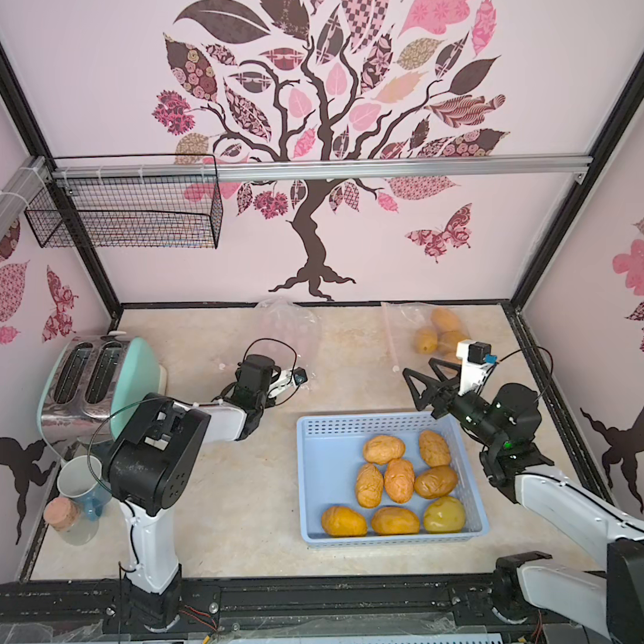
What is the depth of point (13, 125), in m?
0.837
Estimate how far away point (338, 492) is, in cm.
87.9
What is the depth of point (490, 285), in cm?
123.6
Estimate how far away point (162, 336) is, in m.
1.172
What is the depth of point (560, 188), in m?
1.025
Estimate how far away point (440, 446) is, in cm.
89.7
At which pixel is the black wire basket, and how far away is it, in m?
(173, 211), 0.803 m
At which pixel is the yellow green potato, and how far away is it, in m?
(446, 511), 0.822 m
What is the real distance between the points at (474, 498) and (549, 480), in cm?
24.1
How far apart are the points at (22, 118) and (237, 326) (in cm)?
64.5
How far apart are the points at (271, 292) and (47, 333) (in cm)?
58.0
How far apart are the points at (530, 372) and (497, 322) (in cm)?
18.3
